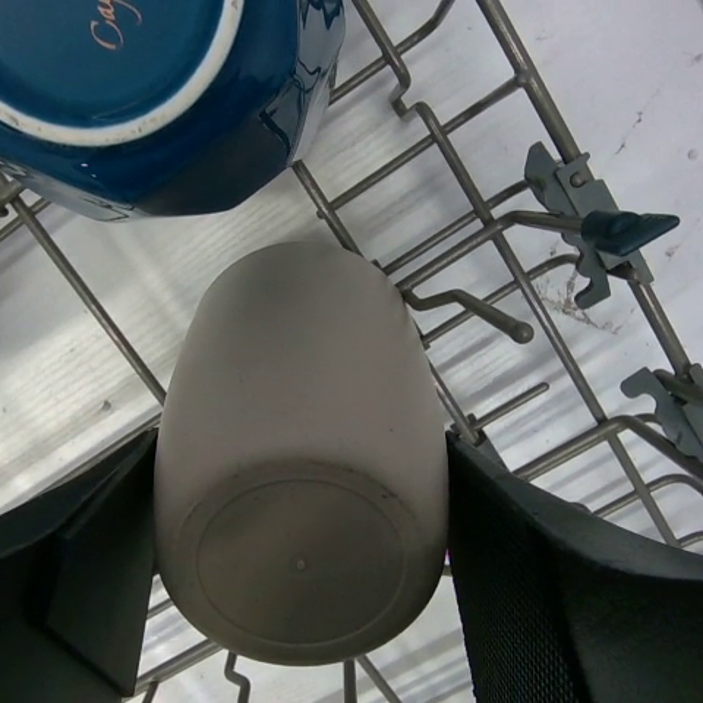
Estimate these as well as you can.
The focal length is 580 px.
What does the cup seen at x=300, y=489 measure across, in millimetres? 57 mm or so.
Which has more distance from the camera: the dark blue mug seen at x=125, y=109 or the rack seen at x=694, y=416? The rack.
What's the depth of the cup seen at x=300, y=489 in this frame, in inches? About 3.8 in from the camera.
